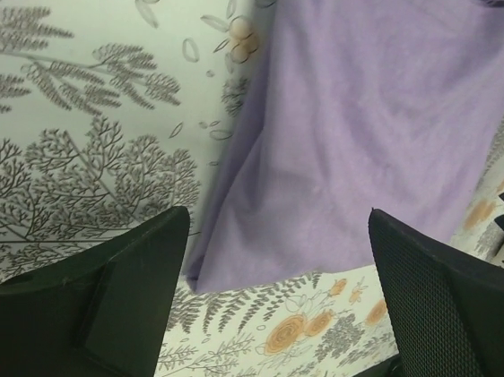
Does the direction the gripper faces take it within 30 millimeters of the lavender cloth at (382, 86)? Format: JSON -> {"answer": false}
